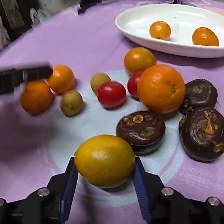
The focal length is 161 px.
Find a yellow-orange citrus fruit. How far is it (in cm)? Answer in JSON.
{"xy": [105, 161], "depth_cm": 9.9}
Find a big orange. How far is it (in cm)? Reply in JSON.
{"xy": [161, 89], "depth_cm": 12.5}
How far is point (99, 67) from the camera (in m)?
0.230
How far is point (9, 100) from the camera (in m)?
0.240
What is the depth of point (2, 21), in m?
1.325
